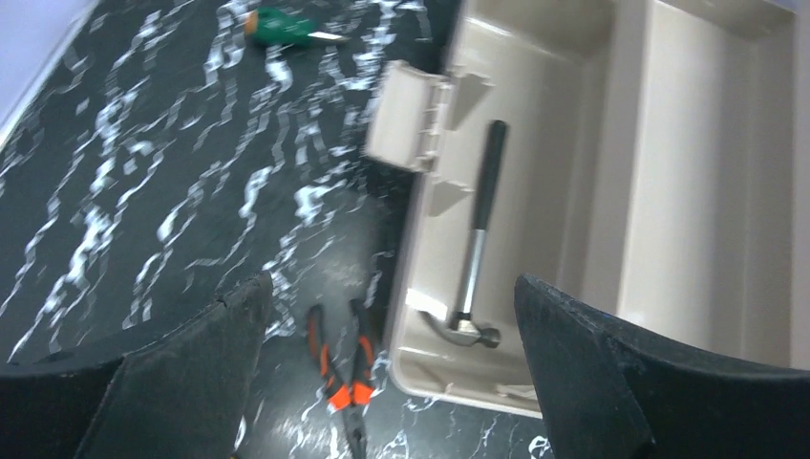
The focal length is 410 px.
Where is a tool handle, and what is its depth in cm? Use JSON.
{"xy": [499, 129], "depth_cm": 45.6}
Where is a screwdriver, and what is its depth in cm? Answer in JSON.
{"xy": [274, 28], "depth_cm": 40.3}
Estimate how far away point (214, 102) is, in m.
0.404
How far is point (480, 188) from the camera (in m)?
0.448
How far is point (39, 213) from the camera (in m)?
0.353
